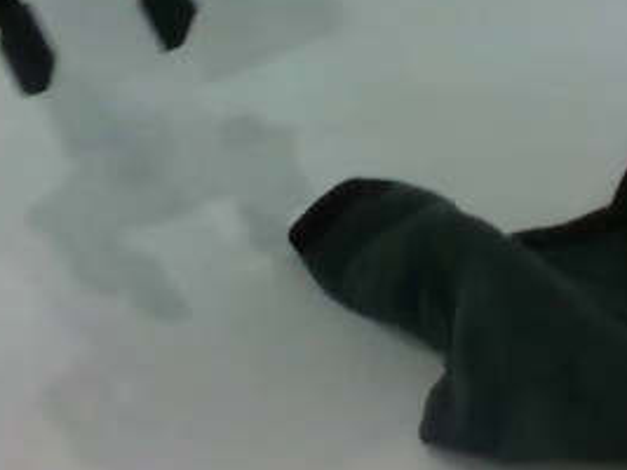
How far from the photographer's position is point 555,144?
0.493 metres

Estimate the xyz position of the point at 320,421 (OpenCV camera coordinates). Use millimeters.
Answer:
(2, 52, 405)

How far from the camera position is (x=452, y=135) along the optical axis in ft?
1.635

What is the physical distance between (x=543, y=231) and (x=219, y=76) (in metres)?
0.145

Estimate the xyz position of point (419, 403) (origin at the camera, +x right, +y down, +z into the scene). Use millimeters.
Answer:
(30, 47, 408)

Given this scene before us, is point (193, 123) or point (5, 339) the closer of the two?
point (5, 339)

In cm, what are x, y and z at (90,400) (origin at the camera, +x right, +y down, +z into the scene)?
(-6.4, 4.7, 41.3)

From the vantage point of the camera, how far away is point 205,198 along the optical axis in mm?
478

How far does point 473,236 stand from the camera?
393 mm

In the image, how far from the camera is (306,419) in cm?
40.5

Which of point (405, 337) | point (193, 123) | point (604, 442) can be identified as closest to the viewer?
point (604, 442)

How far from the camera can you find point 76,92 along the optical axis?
1.723ft

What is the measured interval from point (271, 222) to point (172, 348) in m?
0.062

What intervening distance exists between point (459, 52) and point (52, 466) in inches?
9.07

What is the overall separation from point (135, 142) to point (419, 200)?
12.6cm

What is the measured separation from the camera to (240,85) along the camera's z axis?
1.724 ft

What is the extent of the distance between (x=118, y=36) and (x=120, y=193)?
96 millimetres

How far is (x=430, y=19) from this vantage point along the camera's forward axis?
0.553 m

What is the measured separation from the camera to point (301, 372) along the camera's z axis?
419 mm

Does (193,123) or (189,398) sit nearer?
(189,398)

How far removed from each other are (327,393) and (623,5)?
0.230 m

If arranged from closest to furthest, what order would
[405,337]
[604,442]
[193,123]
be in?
[604,442] < [405,337] < [193,123]

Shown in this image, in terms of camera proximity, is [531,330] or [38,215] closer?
[531,330]
